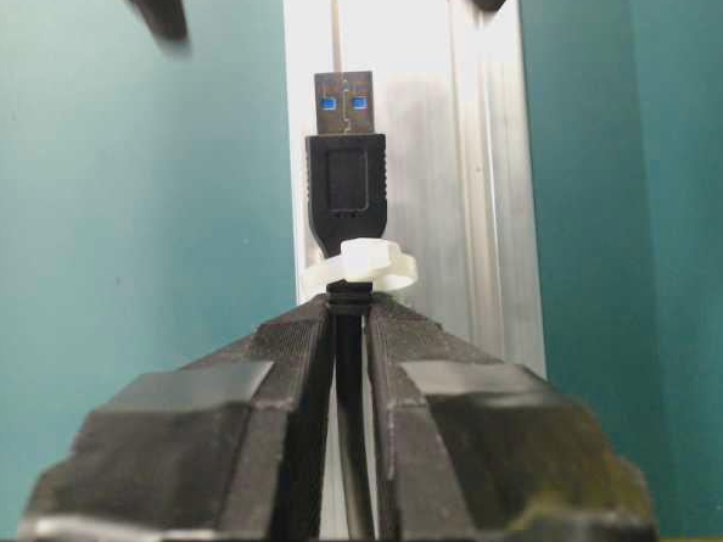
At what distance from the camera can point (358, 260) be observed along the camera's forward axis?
135 millimetres

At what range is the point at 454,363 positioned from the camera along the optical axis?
4.19 inches

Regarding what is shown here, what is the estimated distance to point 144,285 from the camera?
211 millimetres

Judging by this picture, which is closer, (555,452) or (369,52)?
(555,452)

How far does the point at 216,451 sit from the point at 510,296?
0.420 feet

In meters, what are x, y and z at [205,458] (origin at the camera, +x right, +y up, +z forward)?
(-0.016, -0.019, 0.080)

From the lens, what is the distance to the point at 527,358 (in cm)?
19.5

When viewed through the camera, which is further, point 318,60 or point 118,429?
point 318,60

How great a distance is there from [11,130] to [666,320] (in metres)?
0.187

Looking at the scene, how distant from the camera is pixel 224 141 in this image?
8.55 inches

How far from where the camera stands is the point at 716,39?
0.774 ft

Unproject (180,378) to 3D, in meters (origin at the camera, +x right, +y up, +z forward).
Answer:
(-0.023, -0.014, 0.102)

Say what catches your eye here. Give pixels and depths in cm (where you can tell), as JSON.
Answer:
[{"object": "silver rail", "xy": [491, 204], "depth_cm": 20.1}, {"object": "white ring", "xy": [358, 268]}, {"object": "USB cable", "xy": [345, 190]}]

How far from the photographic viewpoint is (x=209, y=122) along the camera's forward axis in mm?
217

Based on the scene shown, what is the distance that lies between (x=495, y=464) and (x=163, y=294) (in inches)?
5.83

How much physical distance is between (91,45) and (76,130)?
2.4 centimetres

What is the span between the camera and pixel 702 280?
0.743 ft

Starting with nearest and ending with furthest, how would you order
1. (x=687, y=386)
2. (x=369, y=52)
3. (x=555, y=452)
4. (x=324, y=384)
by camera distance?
(x=555, y=452)
(x=324, y=384)
(x=369, y=52)
(x=687, y=386)
